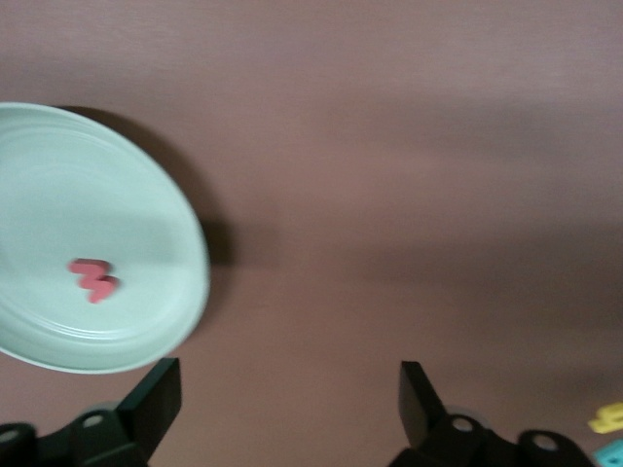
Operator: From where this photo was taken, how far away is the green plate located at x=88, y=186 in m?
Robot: roughly 0.255 m
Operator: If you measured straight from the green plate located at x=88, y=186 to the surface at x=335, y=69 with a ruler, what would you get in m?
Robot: roughly 0.182 m
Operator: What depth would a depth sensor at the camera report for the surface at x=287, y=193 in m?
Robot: roughly 0.263 m
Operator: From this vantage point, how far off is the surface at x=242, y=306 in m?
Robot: roughly 0.300 m
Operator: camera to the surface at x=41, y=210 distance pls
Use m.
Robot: roughly 0.262 m
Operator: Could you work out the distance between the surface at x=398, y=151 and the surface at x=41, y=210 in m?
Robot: roughly 0.251 m
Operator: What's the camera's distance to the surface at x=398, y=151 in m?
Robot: roughly 0.252 m
